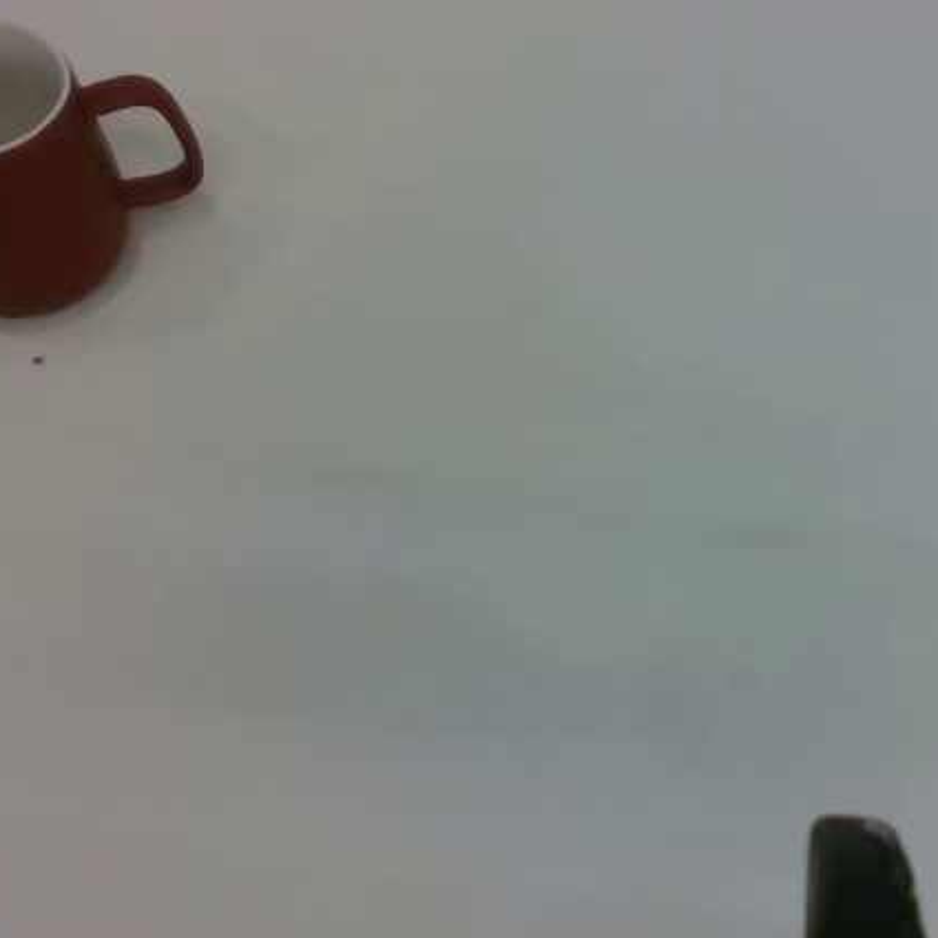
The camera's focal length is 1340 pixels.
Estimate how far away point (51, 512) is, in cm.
50.6
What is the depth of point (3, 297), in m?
0.53
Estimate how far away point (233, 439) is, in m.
0.53
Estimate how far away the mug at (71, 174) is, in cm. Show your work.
True size ≈ 9.0 cm
Opposite edges: (71, 69), (71, 301)
Apparent size = 301 − 69 = 232 px
Distance = focal length × true size / apparent size = 1340 × 9.0 / 232 = 52.0 cm
